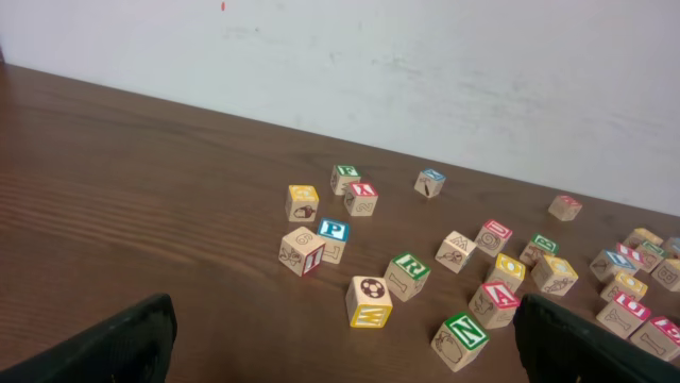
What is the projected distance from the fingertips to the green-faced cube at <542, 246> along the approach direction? 27.2 cm more.
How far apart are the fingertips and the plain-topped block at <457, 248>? About 30.3 cm from the plain-topped block at <457, 248>.
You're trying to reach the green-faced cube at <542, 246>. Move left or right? Right, no doubt.
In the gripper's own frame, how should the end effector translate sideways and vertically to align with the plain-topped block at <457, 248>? The gripper should go 12.3 cm to the right and 14.5 cm down.
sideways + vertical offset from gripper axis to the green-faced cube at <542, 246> The alignment correction needed for the green-faced cube at <542, 246> in the gripper's own frame is 24.1 cm to the right and 16.9 cm down.
